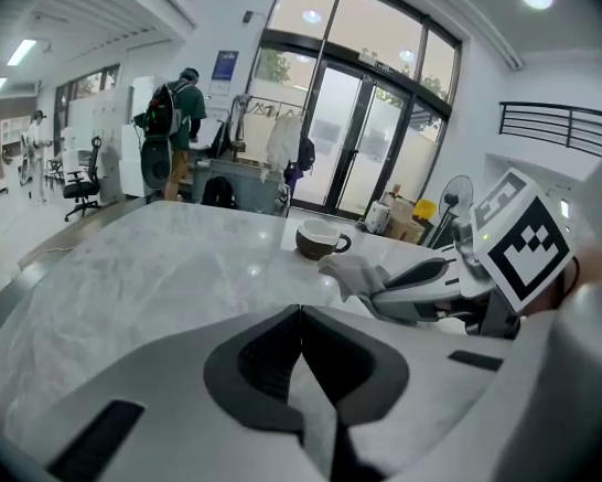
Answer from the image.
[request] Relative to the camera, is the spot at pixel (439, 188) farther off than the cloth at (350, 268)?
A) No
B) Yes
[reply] B
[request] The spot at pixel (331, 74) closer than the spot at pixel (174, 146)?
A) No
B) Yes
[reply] A
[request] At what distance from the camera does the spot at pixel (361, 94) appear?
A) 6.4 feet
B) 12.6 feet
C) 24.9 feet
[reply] A
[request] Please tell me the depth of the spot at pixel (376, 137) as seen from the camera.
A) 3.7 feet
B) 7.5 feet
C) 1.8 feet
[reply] B
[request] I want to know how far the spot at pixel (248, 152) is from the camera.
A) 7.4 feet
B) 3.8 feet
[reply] A
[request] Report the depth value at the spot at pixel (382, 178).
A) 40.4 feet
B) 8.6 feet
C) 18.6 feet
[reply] B
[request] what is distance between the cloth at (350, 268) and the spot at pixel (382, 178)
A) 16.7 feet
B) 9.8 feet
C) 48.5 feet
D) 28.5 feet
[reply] B
